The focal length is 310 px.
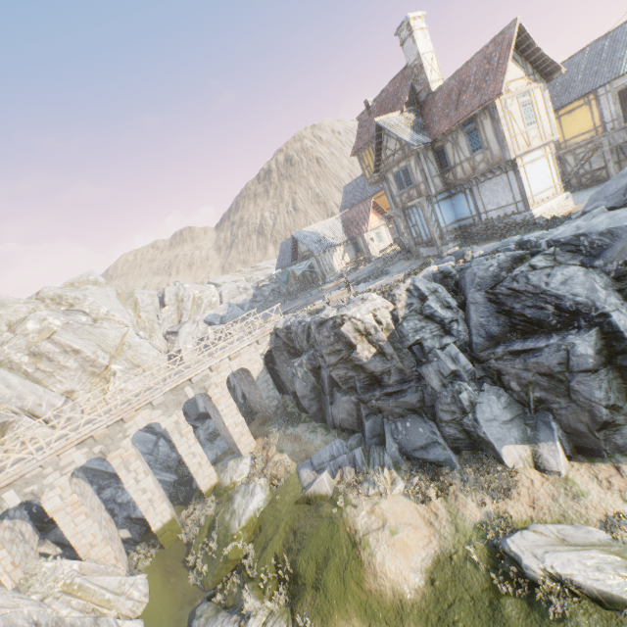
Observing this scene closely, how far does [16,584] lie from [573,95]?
41.6 m

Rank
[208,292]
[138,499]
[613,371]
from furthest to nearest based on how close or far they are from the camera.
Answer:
[208,292] → [138,499] → [613,371]

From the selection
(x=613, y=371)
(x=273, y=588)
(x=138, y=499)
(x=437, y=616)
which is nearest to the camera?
(x=437, y=616)

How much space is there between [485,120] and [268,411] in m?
22.0

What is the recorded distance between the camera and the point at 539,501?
448 inches

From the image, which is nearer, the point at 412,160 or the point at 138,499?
the point at 138,499

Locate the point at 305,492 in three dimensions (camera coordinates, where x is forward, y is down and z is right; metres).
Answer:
(15.73, 8.97, -0.42)

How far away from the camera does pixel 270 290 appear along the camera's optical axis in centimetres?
4416

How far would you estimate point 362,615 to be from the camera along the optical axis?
10547 mm

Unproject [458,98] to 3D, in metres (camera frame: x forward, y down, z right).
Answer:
(18.14, -12.44, 8.36)

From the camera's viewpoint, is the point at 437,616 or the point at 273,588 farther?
the point at 273,588

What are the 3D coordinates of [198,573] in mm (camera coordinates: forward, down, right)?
(15125, 12549, -5554)

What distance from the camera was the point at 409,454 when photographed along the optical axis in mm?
15383

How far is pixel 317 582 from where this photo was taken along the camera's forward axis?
11.8m

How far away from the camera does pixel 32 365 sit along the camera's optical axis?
1073 inches

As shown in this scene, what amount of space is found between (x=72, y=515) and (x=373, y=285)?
20940 millimetres

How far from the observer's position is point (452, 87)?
62.1 feet

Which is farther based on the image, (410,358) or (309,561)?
(410,358)

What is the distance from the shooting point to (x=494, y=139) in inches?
658

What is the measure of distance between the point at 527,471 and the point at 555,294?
23.3 feet

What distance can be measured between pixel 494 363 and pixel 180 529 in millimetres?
19448

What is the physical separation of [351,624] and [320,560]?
224 centimetres

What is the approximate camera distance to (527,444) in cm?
1280
